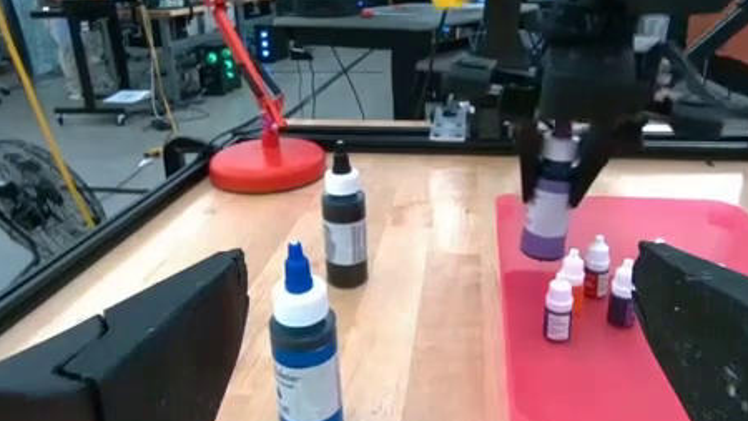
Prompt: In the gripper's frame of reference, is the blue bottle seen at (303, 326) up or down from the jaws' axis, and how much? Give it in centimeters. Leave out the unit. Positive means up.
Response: -11.0

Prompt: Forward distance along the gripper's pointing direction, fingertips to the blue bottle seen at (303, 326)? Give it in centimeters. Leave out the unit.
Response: 12.6

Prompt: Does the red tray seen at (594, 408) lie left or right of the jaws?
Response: right

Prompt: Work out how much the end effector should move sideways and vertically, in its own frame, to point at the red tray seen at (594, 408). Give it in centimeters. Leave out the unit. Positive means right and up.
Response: (11.4, -19.1)

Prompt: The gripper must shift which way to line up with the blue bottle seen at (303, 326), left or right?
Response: left

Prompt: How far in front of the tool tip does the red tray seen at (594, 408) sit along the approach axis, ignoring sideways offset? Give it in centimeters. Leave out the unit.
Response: 15.5

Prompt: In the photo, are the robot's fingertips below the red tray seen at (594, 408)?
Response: no

